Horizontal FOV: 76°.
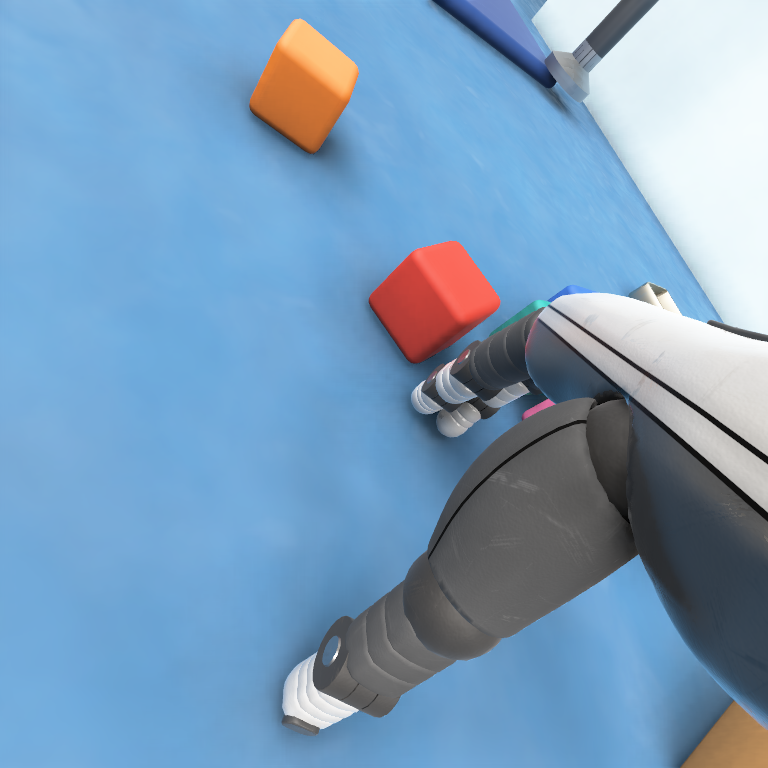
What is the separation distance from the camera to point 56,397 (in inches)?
5.23

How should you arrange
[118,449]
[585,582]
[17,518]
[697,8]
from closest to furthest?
1. [585,582]
2. [17,518]
3. [118,449]
4. [697,8]

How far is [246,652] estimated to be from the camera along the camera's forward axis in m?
0.13

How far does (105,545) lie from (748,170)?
868 mm

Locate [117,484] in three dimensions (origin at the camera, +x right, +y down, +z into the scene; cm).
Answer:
(-7.1, 2.7, 13.2)

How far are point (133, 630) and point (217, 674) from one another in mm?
24

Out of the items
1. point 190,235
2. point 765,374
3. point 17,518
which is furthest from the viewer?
point 190,235

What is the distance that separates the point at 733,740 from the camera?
0.22 m

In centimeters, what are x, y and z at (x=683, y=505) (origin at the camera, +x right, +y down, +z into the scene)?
(3.7, 1.5, 6.1)

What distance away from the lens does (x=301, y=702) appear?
0.12m

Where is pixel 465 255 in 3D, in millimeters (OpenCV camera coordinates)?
(38, -60, 228)

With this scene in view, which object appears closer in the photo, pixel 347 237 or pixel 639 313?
pixel 639 313

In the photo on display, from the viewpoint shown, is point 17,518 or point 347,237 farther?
point 347,237

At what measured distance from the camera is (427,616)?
95 mm

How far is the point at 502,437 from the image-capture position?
93mm

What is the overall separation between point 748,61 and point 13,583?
962 millimetres

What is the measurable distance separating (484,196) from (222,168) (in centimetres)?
23.0

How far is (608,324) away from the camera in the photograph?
0.10 metres

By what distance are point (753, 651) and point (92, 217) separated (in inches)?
7.78

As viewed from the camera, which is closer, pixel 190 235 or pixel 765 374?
pixel 765 374

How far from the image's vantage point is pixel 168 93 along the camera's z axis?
219 millimetres

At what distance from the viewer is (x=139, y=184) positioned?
0.18 metres

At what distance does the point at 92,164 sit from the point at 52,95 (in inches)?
1.26
